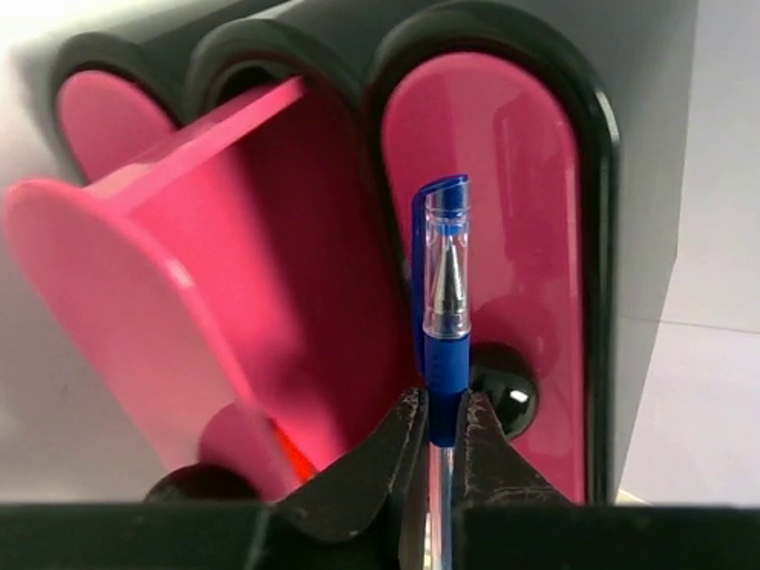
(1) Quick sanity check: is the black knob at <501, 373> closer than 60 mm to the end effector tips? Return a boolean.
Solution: True
